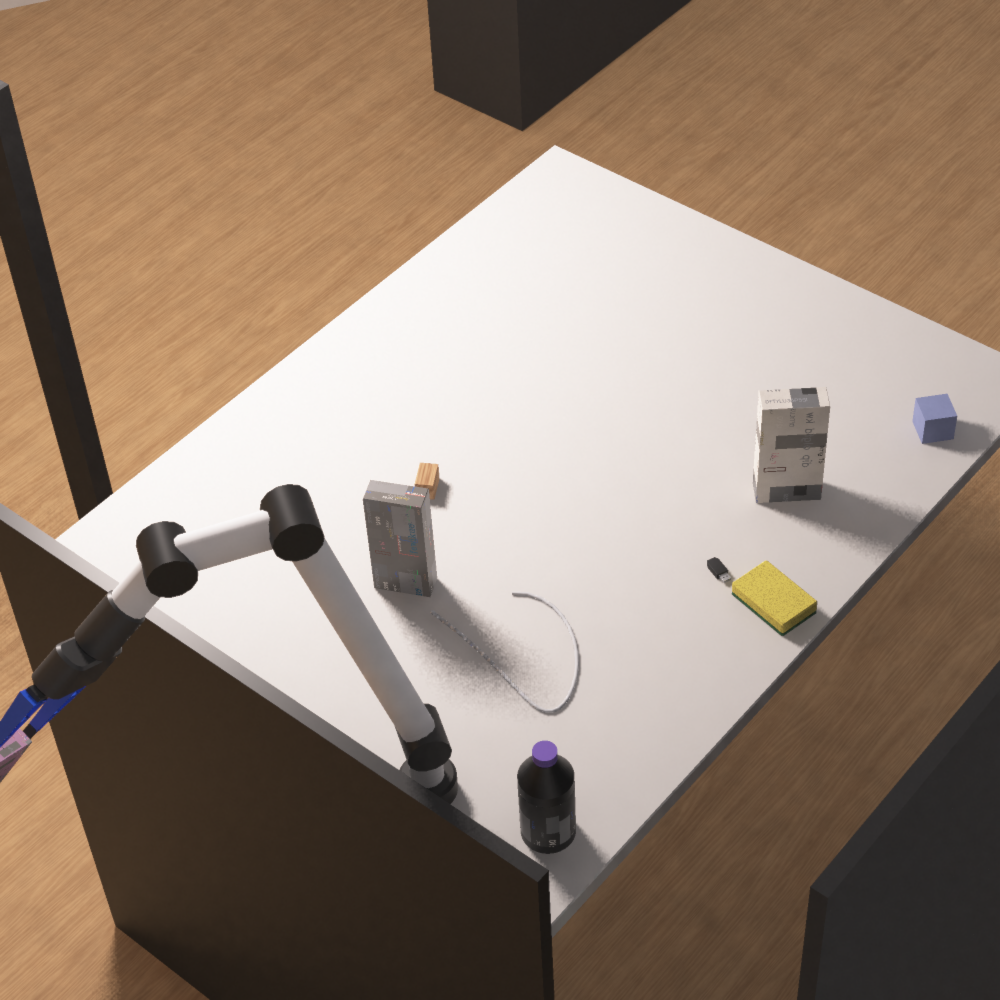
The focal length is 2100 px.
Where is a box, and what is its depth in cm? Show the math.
Position in the image: (790, 444)
Edge pixels: (755, 442), (825, 447)
Apparent size = √((825 − 755)² + (447 − 442)²) = 70 px
Actual size ≈ 9.7 cm
Depth = focal length × actual size ÷ apparent size = 2100 × 9.7 ÷ 70 = 291.0 cm
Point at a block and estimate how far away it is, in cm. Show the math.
Position in the image: (934, 418)
Edge pixels: (931, 396), (937, 441)
Apparent size = √((937 − 931)² + (441 − 396)²) = 45 px
Actual size ≈ 6.4 cm
Depth = focal length × actual size ÷ apparent size = 2100 × 6.4 ÷ 45 = 298.7 cm
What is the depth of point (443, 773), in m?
2.599
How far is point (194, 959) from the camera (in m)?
3.391
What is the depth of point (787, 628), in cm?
277.3
